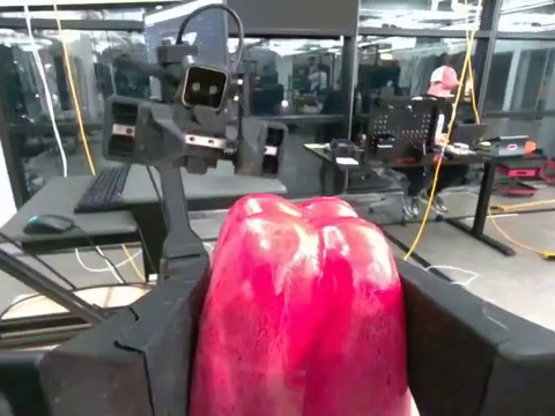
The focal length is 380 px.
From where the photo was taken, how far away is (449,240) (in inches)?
127.96

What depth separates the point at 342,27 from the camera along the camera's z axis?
3.764 m

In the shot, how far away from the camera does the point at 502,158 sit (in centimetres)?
273.0

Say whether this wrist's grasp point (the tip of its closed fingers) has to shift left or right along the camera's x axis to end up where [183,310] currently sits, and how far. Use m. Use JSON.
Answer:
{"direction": "left", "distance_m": 0.026}

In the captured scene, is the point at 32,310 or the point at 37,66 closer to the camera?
the point at 32,310

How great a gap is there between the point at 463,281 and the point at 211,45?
234.1 centimetres

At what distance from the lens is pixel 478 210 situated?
3.333 meters

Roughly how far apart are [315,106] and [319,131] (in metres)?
0.259

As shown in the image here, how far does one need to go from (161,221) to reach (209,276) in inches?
37.03

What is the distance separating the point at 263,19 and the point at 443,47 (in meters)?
2.095

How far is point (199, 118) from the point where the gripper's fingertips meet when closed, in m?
0.298

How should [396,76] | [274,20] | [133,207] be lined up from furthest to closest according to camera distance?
[396,76], [274,20], [133,207]

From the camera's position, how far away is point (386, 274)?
86 mm

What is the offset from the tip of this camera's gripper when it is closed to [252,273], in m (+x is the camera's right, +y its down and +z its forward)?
(-0.012, -0.004, -0.029)

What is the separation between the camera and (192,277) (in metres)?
0.088

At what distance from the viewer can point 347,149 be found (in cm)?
270.1

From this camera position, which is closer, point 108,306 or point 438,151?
point 108,306

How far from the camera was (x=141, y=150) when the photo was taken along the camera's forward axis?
0.365 metres

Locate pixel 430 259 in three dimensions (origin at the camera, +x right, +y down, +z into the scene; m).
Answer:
(1.172, 0.394, 2.905)

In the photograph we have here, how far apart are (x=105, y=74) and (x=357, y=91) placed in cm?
256.6

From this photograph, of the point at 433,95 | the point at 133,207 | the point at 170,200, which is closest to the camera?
the point at 170,200

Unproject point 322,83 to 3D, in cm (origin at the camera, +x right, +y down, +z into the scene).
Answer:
(46.2, -129.7, 391.7)

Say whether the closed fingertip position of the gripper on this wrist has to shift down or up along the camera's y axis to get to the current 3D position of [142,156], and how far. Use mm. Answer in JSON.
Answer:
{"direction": "up", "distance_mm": 70}

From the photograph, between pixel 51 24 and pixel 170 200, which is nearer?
pixel 170 200

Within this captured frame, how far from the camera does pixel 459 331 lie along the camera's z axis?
0.225 feet

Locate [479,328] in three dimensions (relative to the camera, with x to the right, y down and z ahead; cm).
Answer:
(3.5, 2.1, 6.5)

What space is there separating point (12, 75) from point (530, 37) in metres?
5.510
